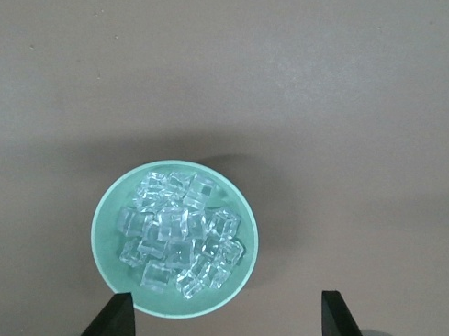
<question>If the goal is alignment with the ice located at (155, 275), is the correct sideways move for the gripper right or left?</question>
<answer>left</answer>
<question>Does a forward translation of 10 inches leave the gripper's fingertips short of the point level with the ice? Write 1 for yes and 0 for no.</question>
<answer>0</answer>
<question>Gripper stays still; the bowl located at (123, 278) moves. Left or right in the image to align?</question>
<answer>right</answer>
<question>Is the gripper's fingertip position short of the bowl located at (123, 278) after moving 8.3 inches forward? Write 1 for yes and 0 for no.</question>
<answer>0</answer>
